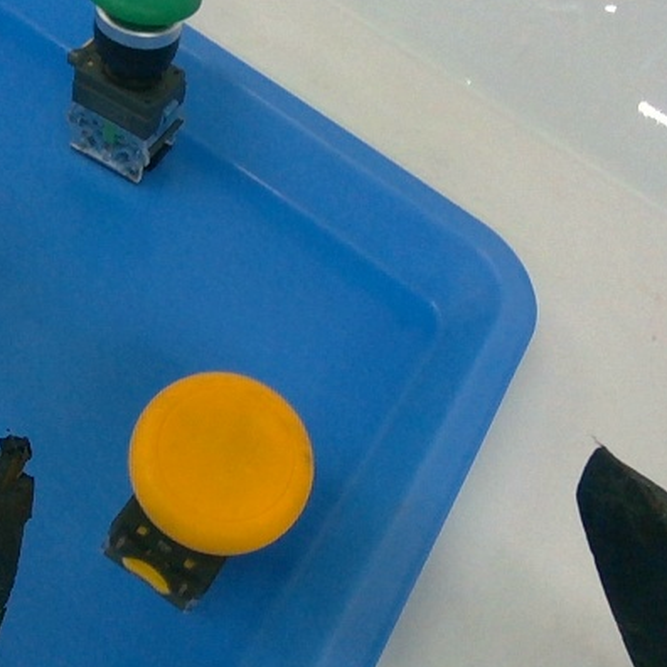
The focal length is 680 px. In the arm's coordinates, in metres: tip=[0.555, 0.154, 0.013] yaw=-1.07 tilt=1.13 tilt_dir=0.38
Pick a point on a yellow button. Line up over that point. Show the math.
Yellow button: pixel (218, 475)
Going straight down, the gripper lands at: (246, 537)
Error right in the image ≈ -0.005 m
Error up in the image ≈ 0.011 m
Image right, in the arm's axes = (cos(yaw), sin(yaw)) = (cos(-1.07), sin(-1.07)) = (0.480, -0.877)
Image up, in the arm's axes = (-sin(yaw), cos(yaw)) = (0.877, 0.480)
Move = error right * image right + error up * image up = -0.005 * (0.480, -0.877) + 0.011 * (0.877, 0.480) = (0.007, 0.010) m
New position = tip + move = (0.555, 0.154) + (0.007, 0.010) = (0.562, 0.164) m
Distance to move = sqrt(0.007^2 + 0.010^2) = 0.012 m
Lined up already (within 0.02 m)? 0.012 < 0.02, so yes
